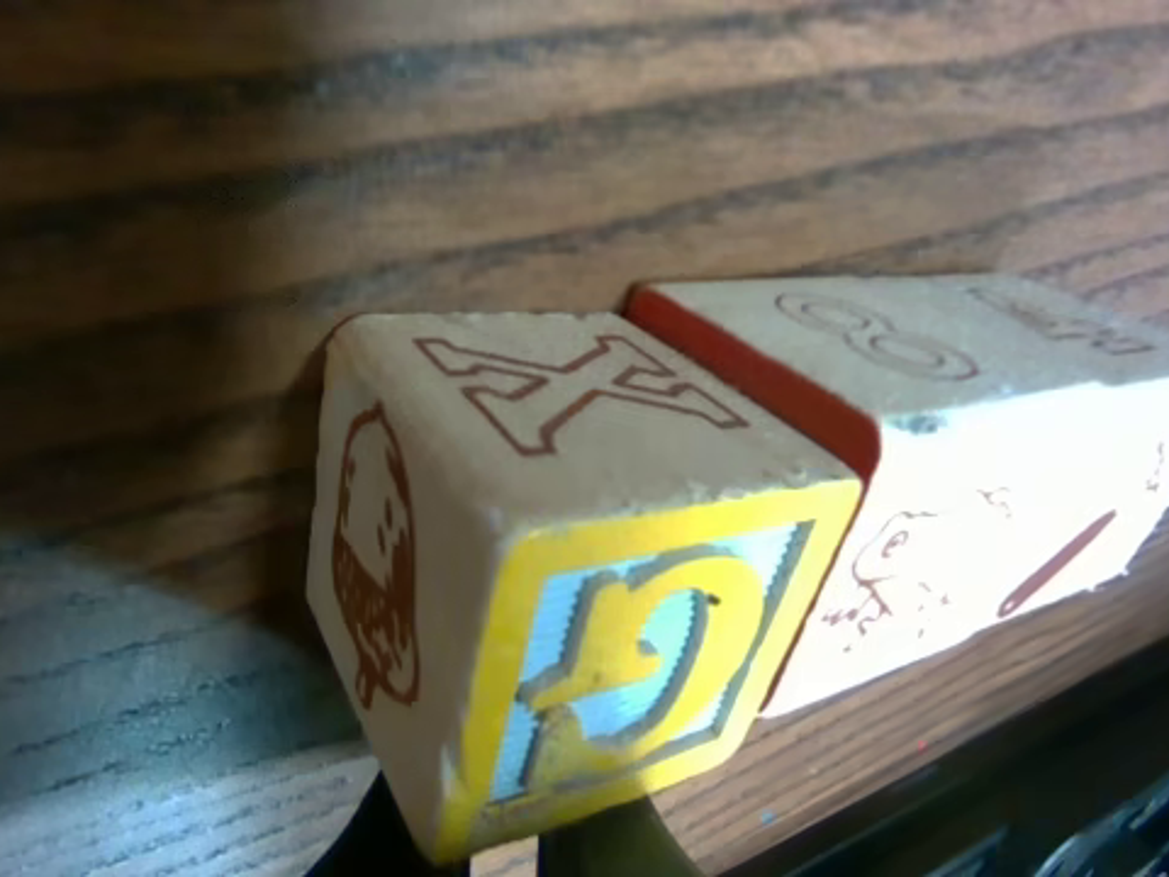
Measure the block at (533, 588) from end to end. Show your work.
True size ≈ 4.3 cm
Opposite edges: (308, 588), (817, 588)
Size in pixels = 817 − 308 = 509 px
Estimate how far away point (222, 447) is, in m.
0.065
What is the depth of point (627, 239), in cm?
7.3
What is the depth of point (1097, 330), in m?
0.081
